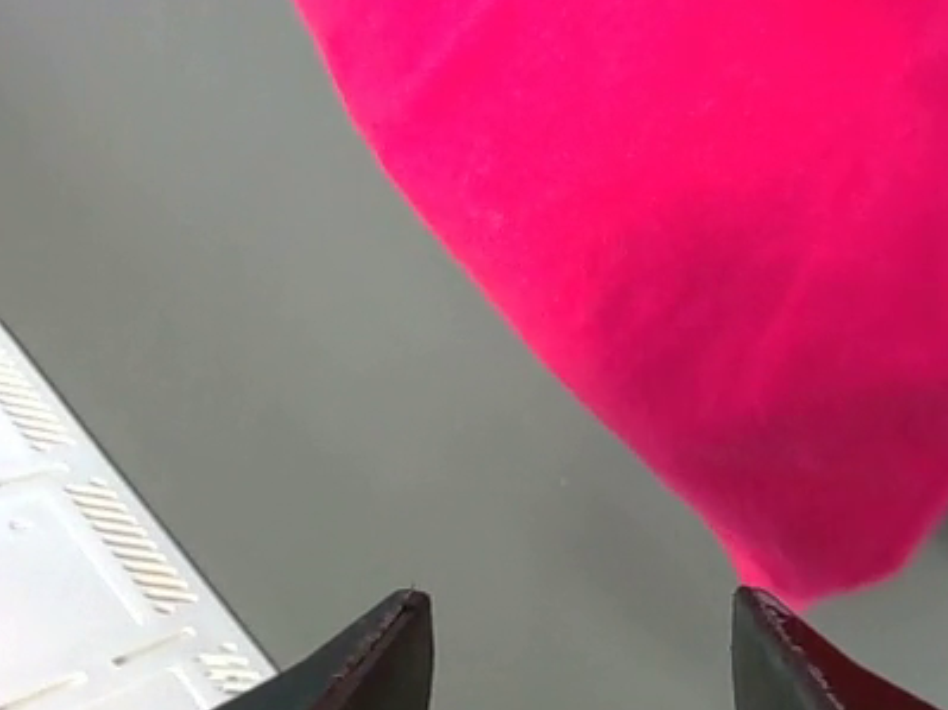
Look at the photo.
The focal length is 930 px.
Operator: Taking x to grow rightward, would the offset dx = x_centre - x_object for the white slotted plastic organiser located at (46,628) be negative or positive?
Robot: positive
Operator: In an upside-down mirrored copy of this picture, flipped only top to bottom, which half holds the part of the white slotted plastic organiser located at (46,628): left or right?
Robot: left
